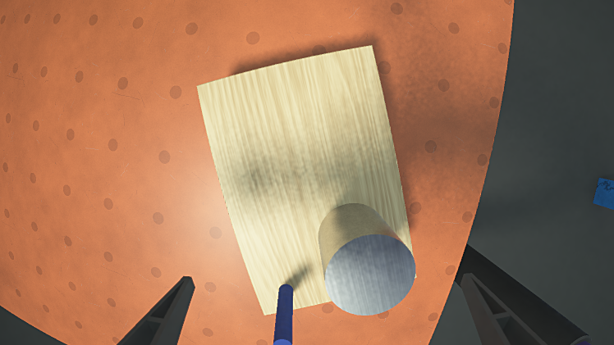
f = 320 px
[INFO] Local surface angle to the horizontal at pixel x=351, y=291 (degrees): 0
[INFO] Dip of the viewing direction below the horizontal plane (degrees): 81
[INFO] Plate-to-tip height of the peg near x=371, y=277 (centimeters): 6
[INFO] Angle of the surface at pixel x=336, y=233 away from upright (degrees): 0
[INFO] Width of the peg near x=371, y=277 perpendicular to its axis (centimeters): 4
